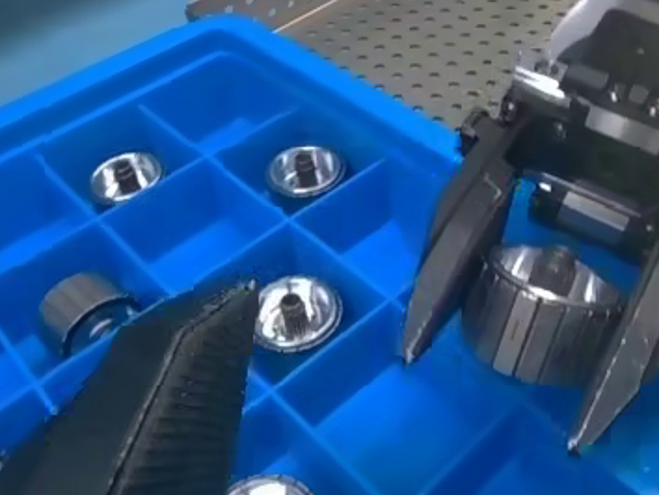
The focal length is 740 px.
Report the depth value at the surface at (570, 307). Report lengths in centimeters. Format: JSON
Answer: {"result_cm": 17.8}
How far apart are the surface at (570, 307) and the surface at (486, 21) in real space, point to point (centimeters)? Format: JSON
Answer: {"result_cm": 32.5}
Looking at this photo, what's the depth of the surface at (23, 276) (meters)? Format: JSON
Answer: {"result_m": 0.284}
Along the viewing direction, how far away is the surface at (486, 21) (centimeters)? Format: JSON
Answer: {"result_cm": 45.8}
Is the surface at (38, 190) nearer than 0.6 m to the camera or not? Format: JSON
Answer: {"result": true}
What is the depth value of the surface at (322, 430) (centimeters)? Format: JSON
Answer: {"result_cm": 24.8}
